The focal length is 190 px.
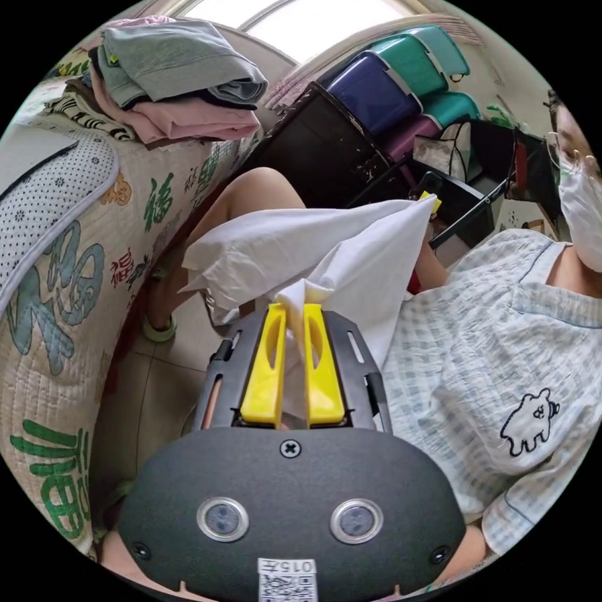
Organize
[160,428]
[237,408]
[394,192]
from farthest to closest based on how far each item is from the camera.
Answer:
[394,192]
[160,428]
[237,408]

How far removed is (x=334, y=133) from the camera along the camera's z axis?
678 millimetres

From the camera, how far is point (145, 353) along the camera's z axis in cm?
44.8

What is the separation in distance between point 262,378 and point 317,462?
40 mm

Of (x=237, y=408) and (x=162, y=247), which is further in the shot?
(x=162, y=247)

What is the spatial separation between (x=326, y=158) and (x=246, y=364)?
1.038 m

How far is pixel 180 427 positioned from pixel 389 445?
0.627 meters

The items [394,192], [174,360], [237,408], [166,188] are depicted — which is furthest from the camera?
[394,192]

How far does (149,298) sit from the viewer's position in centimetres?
43.3

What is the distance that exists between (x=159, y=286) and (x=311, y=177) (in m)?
0.867

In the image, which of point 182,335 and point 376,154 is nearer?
point 182,335

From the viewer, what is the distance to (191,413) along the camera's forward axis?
0.460 metres

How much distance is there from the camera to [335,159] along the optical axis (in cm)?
78.8

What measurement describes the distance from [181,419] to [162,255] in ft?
1.631

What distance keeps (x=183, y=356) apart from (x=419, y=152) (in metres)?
1.319

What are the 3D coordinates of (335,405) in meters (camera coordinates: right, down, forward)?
(0.013, 0.039, 0.064)

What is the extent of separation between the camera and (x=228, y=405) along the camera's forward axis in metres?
0.062

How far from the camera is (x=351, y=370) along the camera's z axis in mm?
77

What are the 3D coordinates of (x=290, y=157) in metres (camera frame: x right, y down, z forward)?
(-0.046, -0.716, 0.778)

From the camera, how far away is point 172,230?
0.434 m

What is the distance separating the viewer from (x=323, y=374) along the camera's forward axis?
2.98 inches

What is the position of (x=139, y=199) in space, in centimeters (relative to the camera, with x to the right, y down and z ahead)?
(-25.0, -15.8, 20.1)

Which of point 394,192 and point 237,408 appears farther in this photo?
point 394,192
